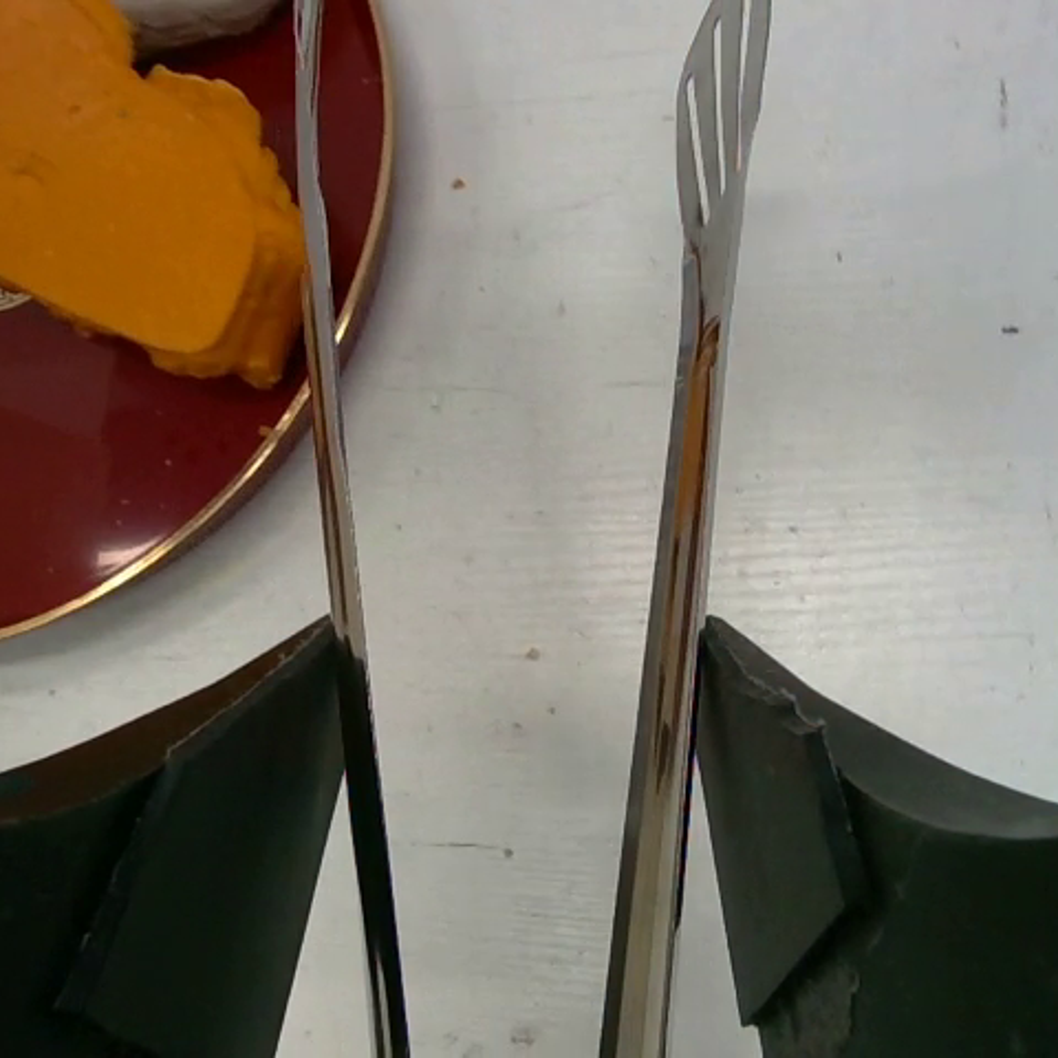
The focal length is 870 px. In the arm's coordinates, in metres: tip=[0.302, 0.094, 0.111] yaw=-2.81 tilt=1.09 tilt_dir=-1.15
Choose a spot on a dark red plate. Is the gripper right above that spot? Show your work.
Dark red plate: pixel (82, 463)
Going straight down, the gripper lands at: (600, 665)
Gap right in the image ≈ -0.165 m
Gap up in the image ≈ 0.064 m
Image right, in the arm's axes = (cos(yaw), sin(yaw)) = (cos(-2.81), sin(-2.81)) = (-0.946, -0.326)
Image up, in the arm's axes = (-sin(yaw), cos(yaw)) = (0.326, -0.946)
Move = gap right · image right + gap up · image up = -0.165 · (-0.946, -0.326) + 0.064 · (0.326, -0.946) = (0.177, -0.007) m
New position = tip + move = (0.302, 0.094) + (0.177, -0.007) = (0.479, 0.087) m
Length of the move = √(0.177² + (-0.007)²) = 0.177 m
Lined up (within 0.02 m)? 0.177 ≥ 0.02, so no
